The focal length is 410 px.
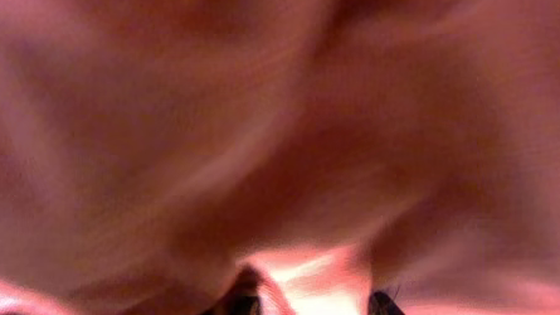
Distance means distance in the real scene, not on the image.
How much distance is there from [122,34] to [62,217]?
3.9 cm

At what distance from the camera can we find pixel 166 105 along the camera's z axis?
0.080 meters

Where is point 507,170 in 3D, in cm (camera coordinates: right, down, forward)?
(5.5, 0.3, 9.4)

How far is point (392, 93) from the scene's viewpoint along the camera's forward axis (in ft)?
0.277

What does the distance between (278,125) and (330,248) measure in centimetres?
3.3

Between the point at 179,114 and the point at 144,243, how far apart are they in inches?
1.18

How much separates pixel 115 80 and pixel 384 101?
2.06 inches

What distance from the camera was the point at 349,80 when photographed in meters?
0.082

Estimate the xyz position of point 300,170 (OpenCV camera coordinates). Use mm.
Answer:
(5, 3, 89)

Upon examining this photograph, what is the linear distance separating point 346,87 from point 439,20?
0.87 inches

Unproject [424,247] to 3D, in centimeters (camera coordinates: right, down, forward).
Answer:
(3.7, 2.3, 10.0)

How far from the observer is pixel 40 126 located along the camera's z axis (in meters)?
0.079

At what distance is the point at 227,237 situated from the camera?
3.64 inches

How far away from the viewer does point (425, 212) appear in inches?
3.80

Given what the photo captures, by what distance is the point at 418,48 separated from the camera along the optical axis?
8.1cm

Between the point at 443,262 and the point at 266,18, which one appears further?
the point at 443,262

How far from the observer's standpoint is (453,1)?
7.7 cm

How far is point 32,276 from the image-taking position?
8.9 centimetres

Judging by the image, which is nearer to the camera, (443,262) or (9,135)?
(9,135)

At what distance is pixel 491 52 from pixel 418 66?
0.051ft
